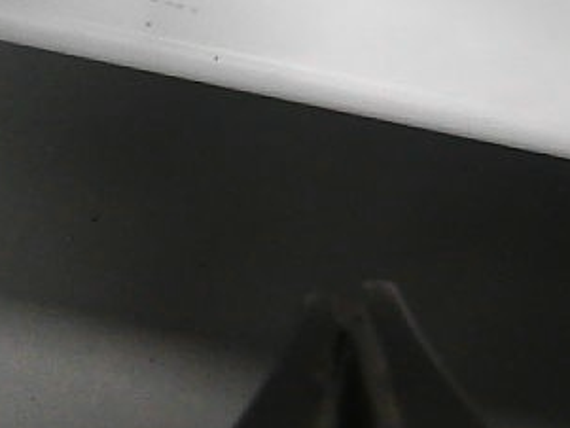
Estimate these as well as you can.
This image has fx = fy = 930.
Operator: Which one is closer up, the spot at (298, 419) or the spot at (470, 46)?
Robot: The spot at (298, 419).
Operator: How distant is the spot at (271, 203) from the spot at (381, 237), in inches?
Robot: 5.6 inches.
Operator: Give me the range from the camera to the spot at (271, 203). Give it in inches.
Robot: 46.0 inches.
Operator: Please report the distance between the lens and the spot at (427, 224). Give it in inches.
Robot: 45.0 inches.
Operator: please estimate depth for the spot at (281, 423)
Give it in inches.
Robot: 3.3 inches.
